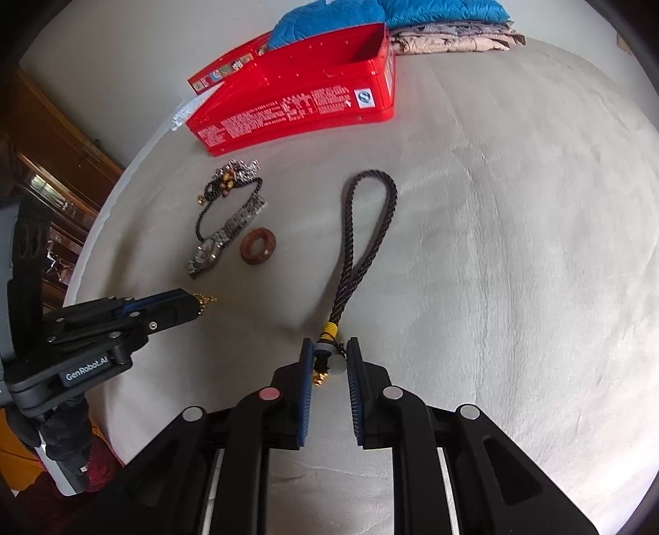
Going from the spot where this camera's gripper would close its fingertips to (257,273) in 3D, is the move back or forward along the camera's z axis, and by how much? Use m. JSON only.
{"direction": "forward", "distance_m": 0.049}

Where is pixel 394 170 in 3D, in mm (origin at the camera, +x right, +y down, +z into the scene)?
(49, -84, 176)

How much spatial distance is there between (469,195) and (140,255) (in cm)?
36.5

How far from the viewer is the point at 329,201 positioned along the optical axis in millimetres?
183

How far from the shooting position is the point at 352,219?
0.553 feet

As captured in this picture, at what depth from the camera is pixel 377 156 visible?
187 mm

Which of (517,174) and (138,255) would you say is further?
(138,255)

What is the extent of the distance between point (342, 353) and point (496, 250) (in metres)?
0.11

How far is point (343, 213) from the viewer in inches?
6.83

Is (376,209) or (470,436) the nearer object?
(470,436)

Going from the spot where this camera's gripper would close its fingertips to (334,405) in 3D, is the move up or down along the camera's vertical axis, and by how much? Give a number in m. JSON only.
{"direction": "down", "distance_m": 0.031}

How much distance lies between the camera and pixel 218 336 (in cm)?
16.9

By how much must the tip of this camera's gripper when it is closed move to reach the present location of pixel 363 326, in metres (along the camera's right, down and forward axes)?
(0.017, -0.011, 0.009)

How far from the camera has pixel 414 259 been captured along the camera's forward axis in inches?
5.62

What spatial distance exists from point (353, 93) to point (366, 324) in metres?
0.20

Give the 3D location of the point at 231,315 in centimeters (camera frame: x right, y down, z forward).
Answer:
(-7.1, 2.5, 17.2)

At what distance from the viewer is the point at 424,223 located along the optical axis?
0.492 feet

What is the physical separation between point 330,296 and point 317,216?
2.51 inches

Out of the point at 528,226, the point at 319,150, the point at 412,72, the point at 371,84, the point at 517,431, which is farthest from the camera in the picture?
the point at 412,72

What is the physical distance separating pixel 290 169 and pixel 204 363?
0.18 metres

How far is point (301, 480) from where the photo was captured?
11.1cm

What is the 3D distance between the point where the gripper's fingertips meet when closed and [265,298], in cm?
6.3

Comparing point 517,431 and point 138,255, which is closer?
point 517,431

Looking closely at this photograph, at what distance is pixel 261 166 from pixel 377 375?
229mm

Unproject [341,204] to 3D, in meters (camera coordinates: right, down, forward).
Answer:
(0.008, -0.055, 0.178)

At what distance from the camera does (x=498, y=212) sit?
135 millimetres

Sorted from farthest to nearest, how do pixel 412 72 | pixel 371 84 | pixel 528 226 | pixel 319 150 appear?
1. pixel 412 72
2. pixel 319 150
3. pixel 371 84
4. pixel 528 226
